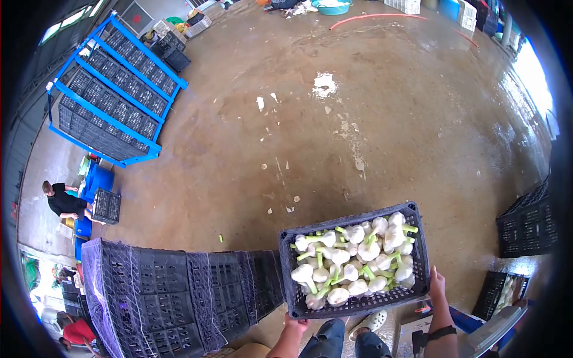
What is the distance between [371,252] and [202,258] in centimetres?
48.3

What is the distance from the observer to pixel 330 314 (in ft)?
1.387

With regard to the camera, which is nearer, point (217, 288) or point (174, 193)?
point (217, 288)

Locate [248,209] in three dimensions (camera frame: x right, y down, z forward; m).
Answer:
(-0.224, 0.180, 1.159)

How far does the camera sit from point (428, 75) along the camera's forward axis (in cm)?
103.2

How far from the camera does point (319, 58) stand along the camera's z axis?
1501 mm

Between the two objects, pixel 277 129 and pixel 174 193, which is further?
pixel 174 193

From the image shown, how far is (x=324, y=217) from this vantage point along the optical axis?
0.988 m

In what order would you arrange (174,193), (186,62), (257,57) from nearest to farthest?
(174,193) → (257,57) → (186,62)

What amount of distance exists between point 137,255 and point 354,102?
1.429m

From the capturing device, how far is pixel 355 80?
4.176ft

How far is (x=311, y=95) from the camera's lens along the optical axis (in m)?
1.338

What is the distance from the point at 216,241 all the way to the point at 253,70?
1.709m

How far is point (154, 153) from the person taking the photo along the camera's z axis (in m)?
1.692

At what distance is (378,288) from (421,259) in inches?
6.53

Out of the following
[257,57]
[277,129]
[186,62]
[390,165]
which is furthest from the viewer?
[186,62]

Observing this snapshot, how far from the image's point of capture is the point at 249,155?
1.290 metres

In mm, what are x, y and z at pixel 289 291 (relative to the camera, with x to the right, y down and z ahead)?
(18, 339, 490)

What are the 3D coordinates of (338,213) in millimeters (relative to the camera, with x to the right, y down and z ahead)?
(306, 179, 974)

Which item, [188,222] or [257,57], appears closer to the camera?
[188,222]

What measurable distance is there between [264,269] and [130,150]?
6.747ft

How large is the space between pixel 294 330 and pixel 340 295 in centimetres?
17.9

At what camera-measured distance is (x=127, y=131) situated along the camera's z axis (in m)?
1.347
